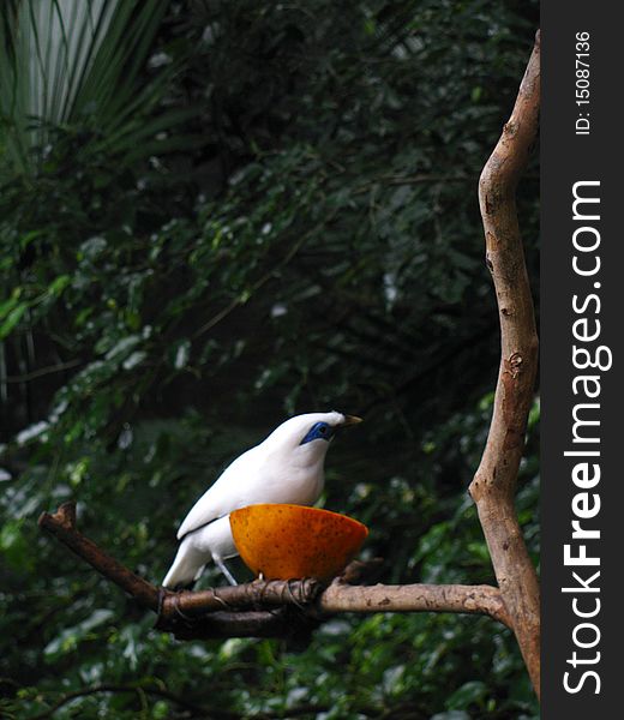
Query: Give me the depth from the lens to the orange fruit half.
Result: 154 centimetres
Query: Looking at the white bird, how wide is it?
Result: 7 centimetres
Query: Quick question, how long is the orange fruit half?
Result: 11 centimetres
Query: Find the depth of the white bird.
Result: 160 centimetres
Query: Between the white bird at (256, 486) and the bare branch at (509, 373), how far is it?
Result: 29 centimetres
